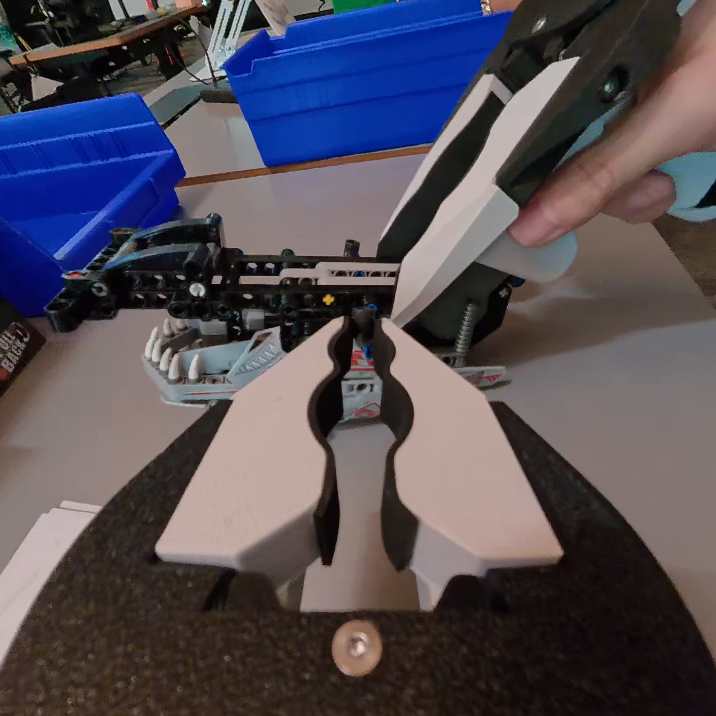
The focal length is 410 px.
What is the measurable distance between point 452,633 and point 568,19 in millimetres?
171

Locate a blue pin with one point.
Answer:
(368, 351)

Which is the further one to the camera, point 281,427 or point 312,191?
point 312,191

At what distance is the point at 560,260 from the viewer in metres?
0.164

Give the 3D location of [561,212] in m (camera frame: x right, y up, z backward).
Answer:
(0.070, 0.049, -0.141)

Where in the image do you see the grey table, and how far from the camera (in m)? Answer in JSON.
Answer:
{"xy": [611, 407], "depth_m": 0.194}

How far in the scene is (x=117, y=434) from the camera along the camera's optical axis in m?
0.236

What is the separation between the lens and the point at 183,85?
3.028 ft

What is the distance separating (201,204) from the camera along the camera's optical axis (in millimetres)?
446

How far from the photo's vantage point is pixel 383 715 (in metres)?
0.043

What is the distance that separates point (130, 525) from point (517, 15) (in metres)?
0.221

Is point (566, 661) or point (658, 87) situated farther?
point (658, 87)

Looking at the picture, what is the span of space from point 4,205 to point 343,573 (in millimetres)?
579

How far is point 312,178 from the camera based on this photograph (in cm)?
44.4

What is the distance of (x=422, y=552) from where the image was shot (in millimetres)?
69

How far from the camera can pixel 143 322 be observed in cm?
31.1

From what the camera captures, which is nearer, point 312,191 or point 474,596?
point 474,596

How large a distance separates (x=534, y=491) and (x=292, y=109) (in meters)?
0.470

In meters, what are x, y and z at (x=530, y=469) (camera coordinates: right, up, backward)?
(0.033, -0.022, -0.078)
